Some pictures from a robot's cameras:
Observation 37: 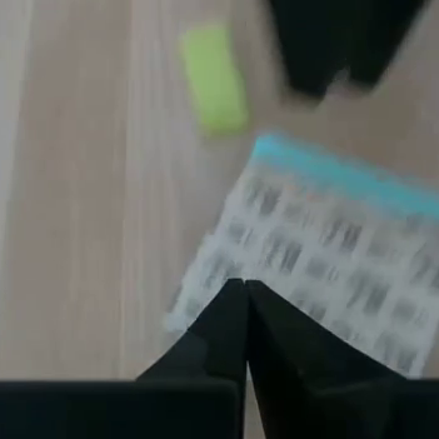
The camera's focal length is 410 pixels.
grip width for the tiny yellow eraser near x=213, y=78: 0.023 metres
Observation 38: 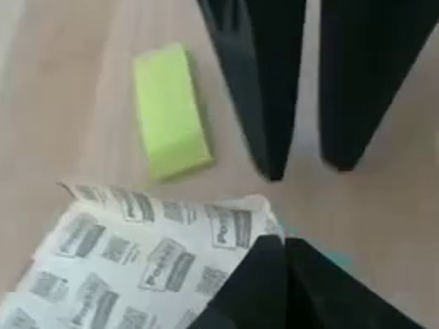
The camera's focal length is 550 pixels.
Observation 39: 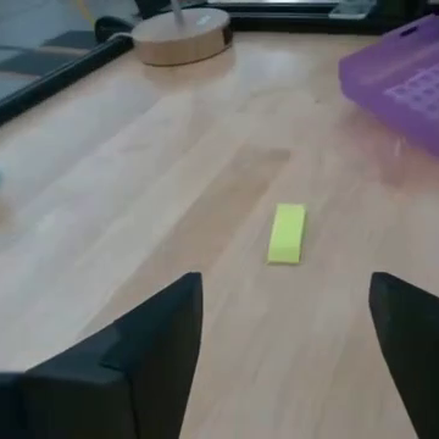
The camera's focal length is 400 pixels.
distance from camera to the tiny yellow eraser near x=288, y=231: 0.264 metres
